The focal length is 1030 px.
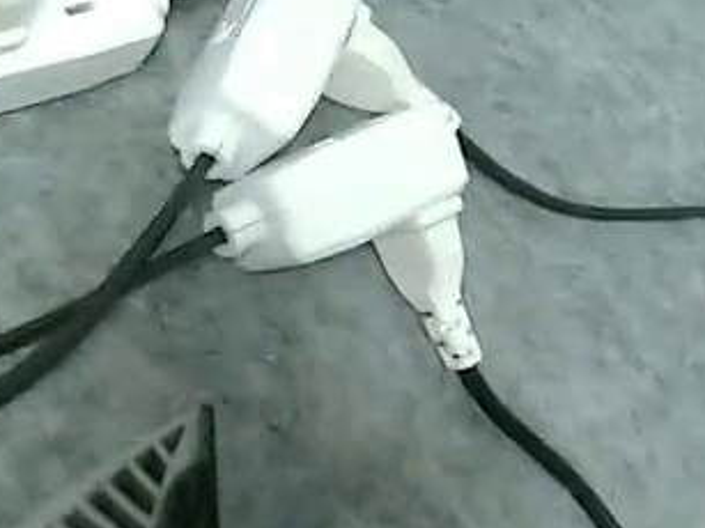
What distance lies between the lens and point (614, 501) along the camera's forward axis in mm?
253

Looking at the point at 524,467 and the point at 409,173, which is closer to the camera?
the point at 409,173

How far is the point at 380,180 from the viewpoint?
0.684ft

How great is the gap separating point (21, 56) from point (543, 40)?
165 millimetres

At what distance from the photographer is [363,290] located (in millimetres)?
234

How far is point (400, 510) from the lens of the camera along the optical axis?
0.219 m

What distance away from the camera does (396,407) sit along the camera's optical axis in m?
0.228

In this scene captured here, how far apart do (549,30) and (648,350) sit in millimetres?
97

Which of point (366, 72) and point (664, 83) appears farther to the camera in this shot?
point (664, 83)

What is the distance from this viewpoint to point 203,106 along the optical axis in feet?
0.667

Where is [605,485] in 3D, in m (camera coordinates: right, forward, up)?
(0.061, 0.253, -0.054)

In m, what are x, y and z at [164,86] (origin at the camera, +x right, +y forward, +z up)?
(-0.041, 0.225, 0.039)

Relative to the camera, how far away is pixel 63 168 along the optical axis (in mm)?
205

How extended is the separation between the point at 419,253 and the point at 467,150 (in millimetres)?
43

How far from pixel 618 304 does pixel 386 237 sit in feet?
0.267

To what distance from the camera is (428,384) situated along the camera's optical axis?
0.770 feet

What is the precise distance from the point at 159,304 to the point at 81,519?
0.358ft

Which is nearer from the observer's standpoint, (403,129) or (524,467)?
(403,129)

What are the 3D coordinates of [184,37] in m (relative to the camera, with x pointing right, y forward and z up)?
(-0.038, 0.233, 0.051)

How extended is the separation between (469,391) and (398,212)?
52mm

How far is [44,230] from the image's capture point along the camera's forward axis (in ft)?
0.649

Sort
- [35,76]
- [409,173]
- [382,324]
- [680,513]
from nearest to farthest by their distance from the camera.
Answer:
[35,76], [409,173], [382,324], [680,513]

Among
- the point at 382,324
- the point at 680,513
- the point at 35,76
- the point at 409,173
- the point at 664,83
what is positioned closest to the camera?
the point at 35,76
